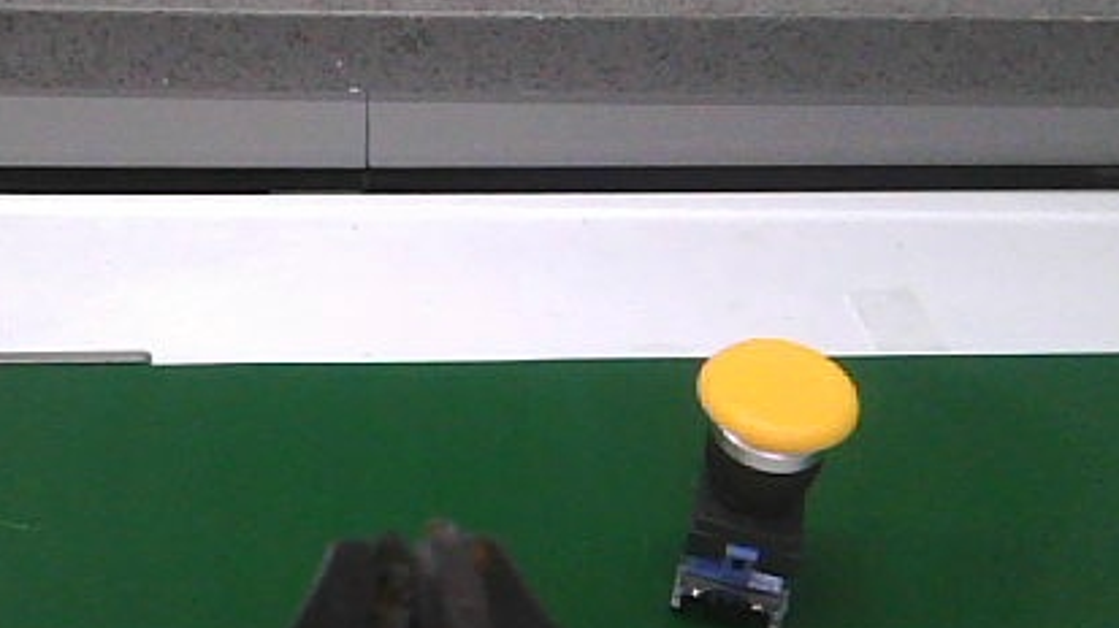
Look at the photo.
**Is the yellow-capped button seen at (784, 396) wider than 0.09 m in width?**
no

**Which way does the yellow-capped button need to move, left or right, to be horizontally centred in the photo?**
left

